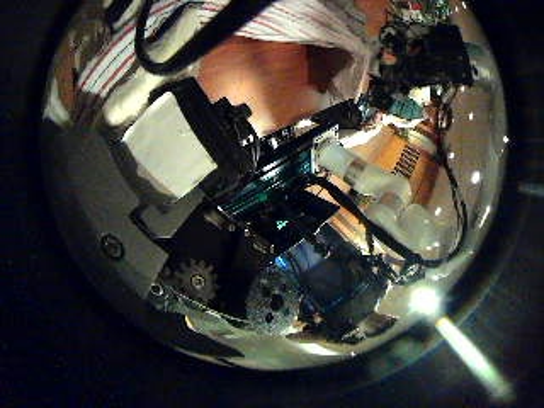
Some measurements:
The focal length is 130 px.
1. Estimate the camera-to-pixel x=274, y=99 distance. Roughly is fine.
211 millimeters
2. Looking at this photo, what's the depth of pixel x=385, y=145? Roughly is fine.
4250 millimeters
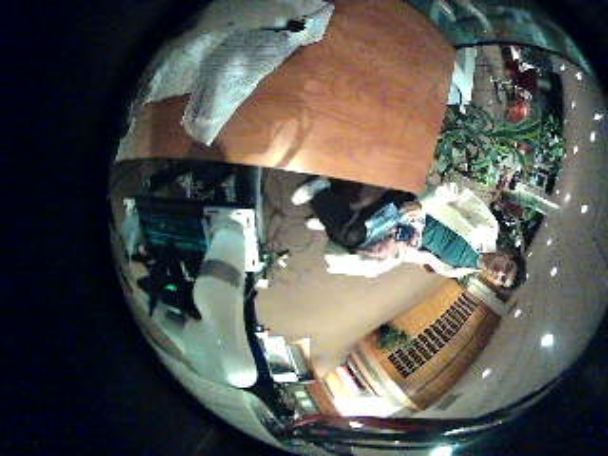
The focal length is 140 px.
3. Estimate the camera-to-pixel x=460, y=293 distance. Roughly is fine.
3917 millimeters
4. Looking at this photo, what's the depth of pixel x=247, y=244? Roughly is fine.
285 millimeters
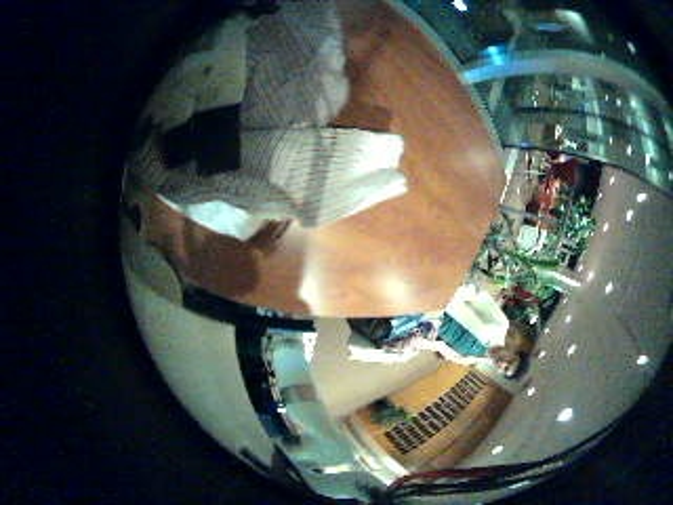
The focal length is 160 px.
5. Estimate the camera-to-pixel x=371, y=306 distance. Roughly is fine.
333 millimeters
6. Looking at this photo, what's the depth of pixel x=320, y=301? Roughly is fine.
255 millimeters
